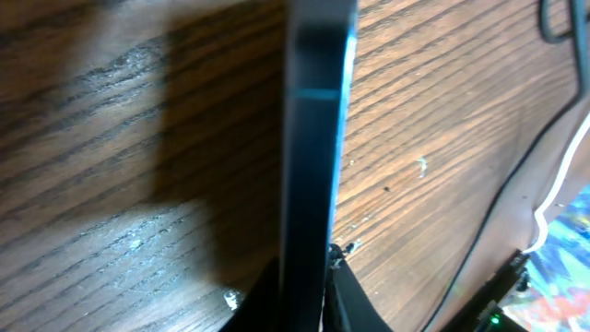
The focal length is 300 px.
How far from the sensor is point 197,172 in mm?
92

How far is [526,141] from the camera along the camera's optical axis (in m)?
0.28

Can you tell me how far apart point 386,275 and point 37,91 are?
218 mm

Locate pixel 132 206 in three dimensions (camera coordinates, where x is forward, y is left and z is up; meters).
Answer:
(0.085, 0.047, -0.011)

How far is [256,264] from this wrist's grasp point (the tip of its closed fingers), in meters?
0.04

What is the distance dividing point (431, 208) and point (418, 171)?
0.165 feet

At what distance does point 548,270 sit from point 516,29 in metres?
1.09

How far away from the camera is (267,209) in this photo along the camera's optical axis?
117 mm

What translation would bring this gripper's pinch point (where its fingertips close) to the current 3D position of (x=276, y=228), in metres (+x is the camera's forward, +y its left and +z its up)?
(0.029, 0.007, 0.008)

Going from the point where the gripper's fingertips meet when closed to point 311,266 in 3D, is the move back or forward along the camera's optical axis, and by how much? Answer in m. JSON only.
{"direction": "back", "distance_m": 0.031}

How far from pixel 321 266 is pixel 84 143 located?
0.206ft

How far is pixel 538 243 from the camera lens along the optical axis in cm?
55.3

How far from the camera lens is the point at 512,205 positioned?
35.3 centimetres

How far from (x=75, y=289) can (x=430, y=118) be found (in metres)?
0.16

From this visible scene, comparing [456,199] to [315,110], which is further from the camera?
[456,199]

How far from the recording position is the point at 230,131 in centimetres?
9.3

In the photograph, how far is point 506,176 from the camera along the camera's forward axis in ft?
0.94

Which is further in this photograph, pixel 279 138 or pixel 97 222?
pixel 279 138

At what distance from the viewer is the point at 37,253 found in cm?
7.6

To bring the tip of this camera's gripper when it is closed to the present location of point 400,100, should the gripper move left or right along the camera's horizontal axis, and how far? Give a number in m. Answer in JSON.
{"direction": "right", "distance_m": 0.049}

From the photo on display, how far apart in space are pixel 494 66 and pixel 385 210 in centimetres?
10.7

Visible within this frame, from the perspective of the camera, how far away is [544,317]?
0.98m

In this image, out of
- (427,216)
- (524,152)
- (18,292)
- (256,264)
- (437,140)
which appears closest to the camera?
(18,292)

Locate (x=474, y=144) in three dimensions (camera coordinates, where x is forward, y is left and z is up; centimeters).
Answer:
(20.9, -12.5, 1.6)

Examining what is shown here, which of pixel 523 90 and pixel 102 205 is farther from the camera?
pixel 523 90

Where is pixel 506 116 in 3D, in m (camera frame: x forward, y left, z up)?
(0.220, -0.156, 0.037)

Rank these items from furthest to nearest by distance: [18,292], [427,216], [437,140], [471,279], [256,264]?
[471,279], [427,216], [437,140], [256,264], [18,292]
